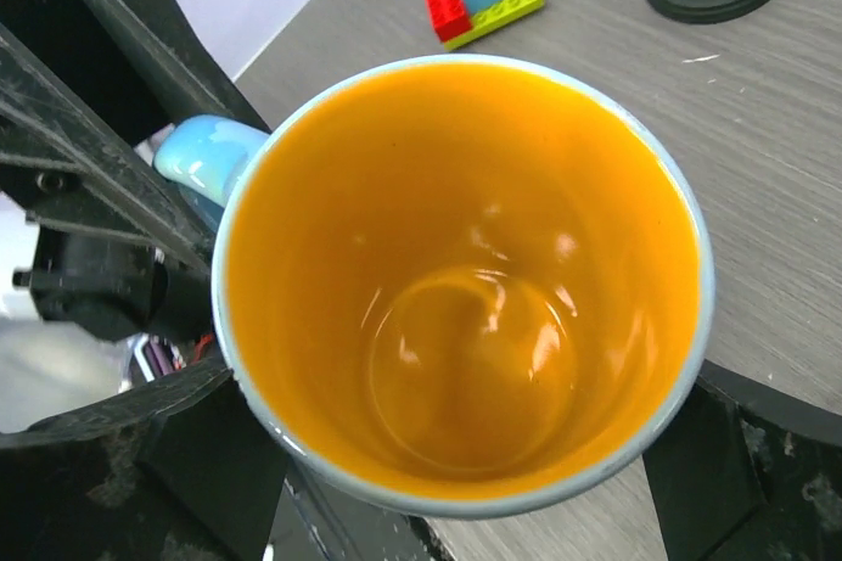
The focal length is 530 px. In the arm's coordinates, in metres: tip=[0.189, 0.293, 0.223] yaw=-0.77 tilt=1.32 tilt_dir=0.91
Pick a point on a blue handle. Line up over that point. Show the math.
Blue handle: pixel (209, 147)
Spot straight below the gripper: (465, 330)
Gap right in the picture ≈ -0.030 m
Gap up in the picture ≈ 0.024 m
Picture right, in the arm's axes = (cos(yaw), sin(yaw)) = (cos(-0.77), sin(-0.77)) = (0.718, -0.696)
Picture up, in the arm's axes = (-sin(yaw), cos(yaw)) = (0.696, 0.718)
Move = gap right * picture right + gap up * picture up = -0.030 * (0.718, -0.696) + 0.024 * (0.696, 0.718) = (-0.005, 0.038) m
Target = tip + move = (0.189, 0.293) + (-0.005, 0.038) = (0.184, 0.331) m
Length of the move = sqrt((-0.005)^2 + 0.038^2) = 0.038 m
Lined up to begin with (within 0.02 m)? 0.038 >= 0.02, so no
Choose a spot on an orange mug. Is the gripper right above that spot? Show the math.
Orange mug: pixel (464, 259)
Spot straight below the gripper: (465, 330)
Gap right in the picture ≈ 0.002 m
Gap up in the picture ≈ 0.018 m
Picture right, in the arm's axes = (cos(yaw), sin(yaw)) = (cos(-0.77), sin(-0.77)) = (0.718, -0.696)
Picture up, in the arm's axes = (-sin(yaw), cos(yaw)) = (0.696, 0.718)
Move = gap right * picture right + gap up * picture up = 0.002 * (0.718, -0.696) + 0.018 * (0.696, 0.718) = (0.014, 0.012) m
Target = tip + move = (0.189, 0.293) + (0.014, 0.012) = (0.203, 0.305) m
Length of the move = sqrt(0.014^2 + 0.012^2) = 0.018 m
Lined up (within 0.02 m)? 0.018 < 0.02, so yes
